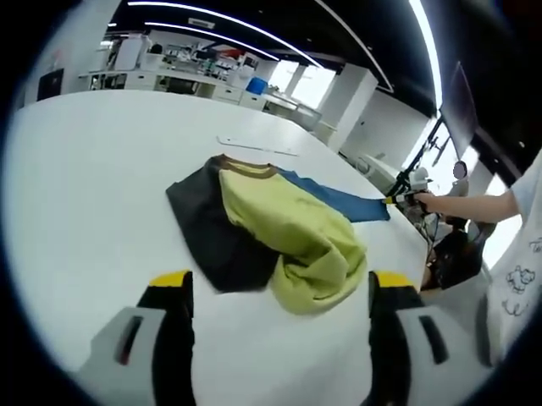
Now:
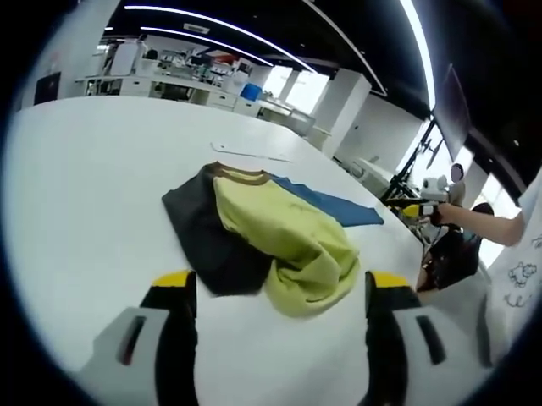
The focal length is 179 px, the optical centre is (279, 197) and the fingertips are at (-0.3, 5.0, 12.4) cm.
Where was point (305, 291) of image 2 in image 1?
[312, 288]
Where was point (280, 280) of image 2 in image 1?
[287, 276]
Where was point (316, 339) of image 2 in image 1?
[321, 338]
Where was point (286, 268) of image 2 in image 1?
[293, 264]
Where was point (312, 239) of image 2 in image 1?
[321, 234]
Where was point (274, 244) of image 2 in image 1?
[281, 239]
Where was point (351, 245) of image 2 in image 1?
[358, 241]
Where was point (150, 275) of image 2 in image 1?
[148, 274]
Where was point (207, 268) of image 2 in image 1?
[212, 264]
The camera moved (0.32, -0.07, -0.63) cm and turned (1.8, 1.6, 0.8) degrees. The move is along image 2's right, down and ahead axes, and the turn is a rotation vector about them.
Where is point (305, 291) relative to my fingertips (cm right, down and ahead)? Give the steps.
In image 1: (312, 288)
Lens distortion: too large to triangulate
Estimated depth ~ 18.4 cm
Right of the camera ~ 3.0 cm
Down from the camera ~ 10.9 cm
Offset = (right, down, depth) - fingertips = (3.0, 10.9, 18.4) - (-0.3, 5.0, 12.4) = (3.3, 5.9, 6.0) cm
Between the fingers? no
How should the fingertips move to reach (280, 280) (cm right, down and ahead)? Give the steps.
In image 1: (287, 276)
Lens distortion: small
With the camera's turn undone = (287, 276) rotated by (-1.8, -1.6, -0.8) degrees = (283, 283)
Parallax in x = 283 - 280 = 3 px, too small to triangulate
Estimated depth ~ 19.7 cm
Right of the camera ~ 0.2 cm
Down from the camera ~ 10.0 cm
Offset = (right, down, depth) - fingertips = (0.2, 10.0, 19.7) - (-0.3, 5.0, 12.4) = (0.5, 5.0, 7.3) cm
Between the fingers? no
